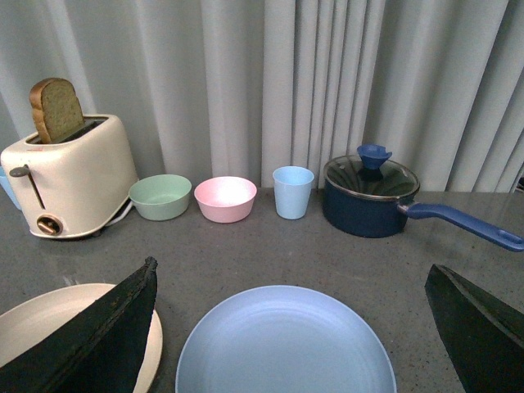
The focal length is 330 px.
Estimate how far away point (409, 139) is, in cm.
65.6
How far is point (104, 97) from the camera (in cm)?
63.9
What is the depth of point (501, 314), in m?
0.075
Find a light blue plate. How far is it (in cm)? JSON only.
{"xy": [286, 345], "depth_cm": 37.9}
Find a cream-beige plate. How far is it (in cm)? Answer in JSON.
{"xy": [49, 320], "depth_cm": 39.3}
